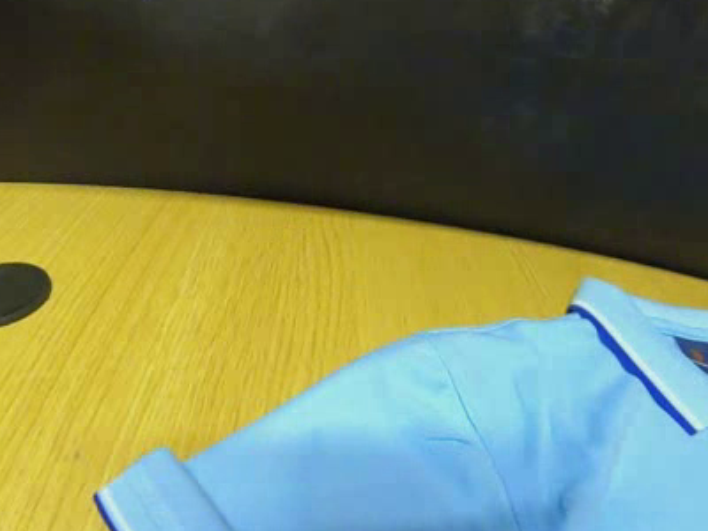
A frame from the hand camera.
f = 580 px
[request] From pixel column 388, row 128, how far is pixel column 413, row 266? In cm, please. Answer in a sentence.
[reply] The distance is about 9.0 cm.
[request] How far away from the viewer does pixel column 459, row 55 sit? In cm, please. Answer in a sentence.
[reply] It's roughly 28.7 cm from the lens.
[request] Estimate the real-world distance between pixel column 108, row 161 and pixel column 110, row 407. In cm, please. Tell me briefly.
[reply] About 19.9 cm, straight-line.
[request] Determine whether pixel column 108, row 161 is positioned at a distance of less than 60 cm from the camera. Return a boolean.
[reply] true
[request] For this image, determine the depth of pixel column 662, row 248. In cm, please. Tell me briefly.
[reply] Depth: 35.8 cm.
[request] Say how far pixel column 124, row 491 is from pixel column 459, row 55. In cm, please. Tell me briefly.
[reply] About 27.9 cm, straight-line.
